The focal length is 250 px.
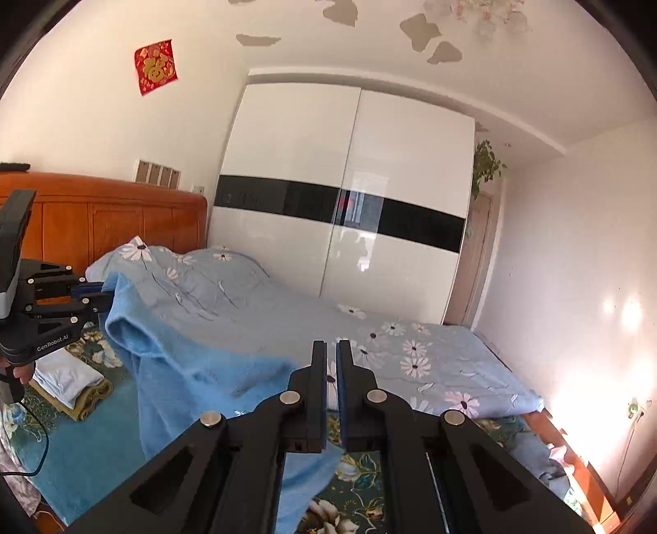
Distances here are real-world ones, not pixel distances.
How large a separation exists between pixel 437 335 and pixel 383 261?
73.7 cm

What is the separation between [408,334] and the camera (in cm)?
136.0

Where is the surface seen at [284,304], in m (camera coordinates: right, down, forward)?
(-0.251, 0.126, 1.446)

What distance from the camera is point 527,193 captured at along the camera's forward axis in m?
2.178

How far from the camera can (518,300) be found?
2.246 meters

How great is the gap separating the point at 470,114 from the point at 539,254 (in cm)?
158.2

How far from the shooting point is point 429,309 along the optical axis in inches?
75.41

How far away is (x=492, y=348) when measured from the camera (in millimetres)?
2589

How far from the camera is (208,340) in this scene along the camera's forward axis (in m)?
0.848

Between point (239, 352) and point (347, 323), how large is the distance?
672mm

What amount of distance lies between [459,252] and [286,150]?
5.316 feet

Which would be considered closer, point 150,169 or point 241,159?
point 150,169

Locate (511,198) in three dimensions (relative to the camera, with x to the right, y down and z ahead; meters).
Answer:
(2.442, -1.126, 2.558)

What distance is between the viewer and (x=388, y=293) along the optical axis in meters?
1.934

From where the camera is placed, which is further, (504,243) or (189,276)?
(504,243)

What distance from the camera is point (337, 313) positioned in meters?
1.485

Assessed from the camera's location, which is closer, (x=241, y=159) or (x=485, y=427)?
(x=485, y=427)
